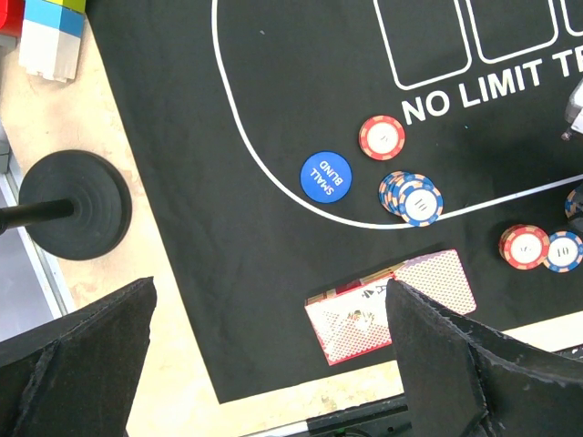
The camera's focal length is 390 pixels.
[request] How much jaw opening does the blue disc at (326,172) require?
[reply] 0.048 m
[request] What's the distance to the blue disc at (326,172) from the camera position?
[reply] 0.373 m
